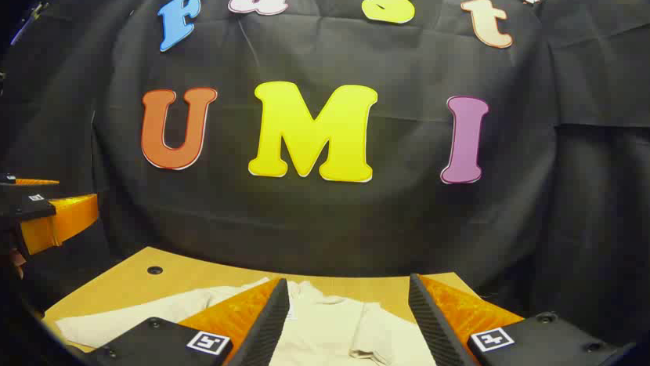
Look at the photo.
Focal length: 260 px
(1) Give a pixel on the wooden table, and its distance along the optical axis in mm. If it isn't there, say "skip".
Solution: (191, 274), 641 millimetres
